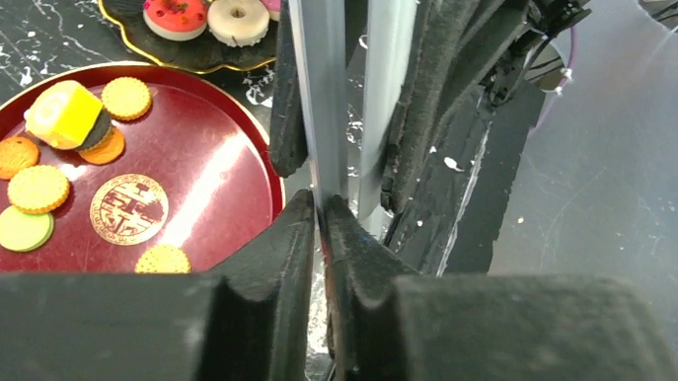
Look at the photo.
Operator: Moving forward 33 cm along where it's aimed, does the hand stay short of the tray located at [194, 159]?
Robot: No.
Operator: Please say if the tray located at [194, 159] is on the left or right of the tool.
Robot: Pretty sure it's left.
